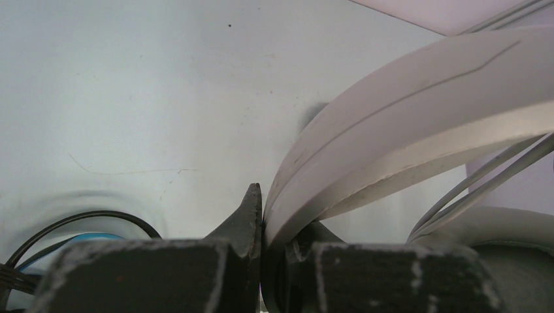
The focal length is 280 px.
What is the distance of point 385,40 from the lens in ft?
2.209

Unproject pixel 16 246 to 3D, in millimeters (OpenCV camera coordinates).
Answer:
(-309, 105, 328)

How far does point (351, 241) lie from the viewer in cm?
55.1

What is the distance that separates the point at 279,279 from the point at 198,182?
14.35 inches

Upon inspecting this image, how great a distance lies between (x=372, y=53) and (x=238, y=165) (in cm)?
42.2

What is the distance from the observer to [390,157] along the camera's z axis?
0.199 ft

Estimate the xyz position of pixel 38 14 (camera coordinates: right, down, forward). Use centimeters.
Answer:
(-31.5, -18.7, 36.5)

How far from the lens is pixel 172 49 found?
0.438 m

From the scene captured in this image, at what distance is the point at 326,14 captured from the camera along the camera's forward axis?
23.53 inches

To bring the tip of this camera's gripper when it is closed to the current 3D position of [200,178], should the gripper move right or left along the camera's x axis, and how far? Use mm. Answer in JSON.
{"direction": "left", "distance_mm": 118}

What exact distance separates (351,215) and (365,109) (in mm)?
519

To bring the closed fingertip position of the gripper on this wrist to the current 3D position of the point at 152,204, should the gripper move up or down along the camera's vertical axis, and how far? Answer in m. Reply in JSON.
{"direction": "down", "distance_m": 0.050}

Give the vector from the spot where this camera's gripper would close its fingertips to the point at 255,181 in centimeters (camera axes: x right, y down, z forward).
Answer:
(-3.8, 2.4, 32.5)

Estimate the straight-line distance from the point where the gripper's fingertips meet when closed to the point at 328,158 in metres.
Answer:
0.081

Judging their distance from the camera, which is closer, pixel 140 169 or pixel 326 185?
pixel 326 185

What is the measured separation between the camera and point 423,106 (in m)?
0.061

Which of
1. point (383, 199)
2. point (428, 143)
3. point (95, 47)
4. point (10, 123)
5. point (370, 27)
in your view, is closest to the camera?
point (428, 143)

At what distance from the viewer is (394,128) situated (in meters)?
0.062

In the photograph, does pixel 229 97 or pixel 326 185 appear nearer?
pixel 326 185

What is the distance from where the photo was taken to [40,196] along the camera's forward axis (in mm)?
343

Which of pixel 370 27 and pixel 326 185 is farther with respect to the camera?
pixel 370 27

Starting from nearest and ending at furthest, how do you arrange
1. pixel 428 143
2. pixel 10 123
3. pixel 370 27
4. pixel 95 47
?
pixel 428 143 < pixel 10 123 < pixel 95 47 < pixel 370 27

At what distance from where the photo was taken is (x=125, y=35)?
0.410 meters

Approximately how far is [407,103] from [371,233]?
56.4 cm

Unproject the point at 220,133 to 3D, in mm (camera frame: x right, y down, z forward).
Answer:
(-95, -39, 457)

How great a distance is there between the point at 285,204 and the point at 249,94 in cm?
43.1

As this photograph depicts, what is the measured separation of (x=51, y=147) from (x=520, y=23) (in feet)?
3.281
